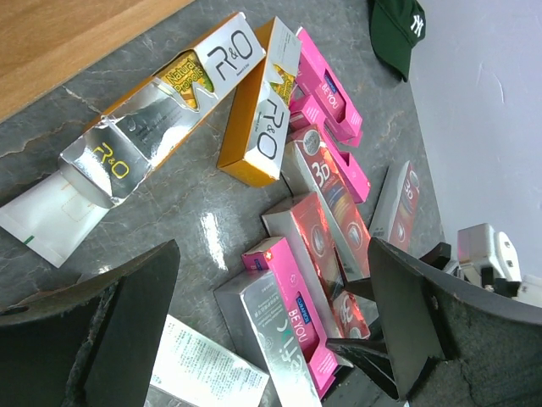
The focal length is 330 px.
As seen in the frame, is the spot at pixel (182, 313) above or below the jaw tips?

below

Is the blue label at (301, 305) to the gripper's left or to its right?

right

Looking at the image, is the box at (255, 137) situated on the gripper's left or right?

left

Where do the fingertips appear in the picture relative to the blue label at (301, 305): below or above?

above

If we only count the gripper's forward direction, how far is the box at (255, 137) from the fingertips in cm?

16.7 cm

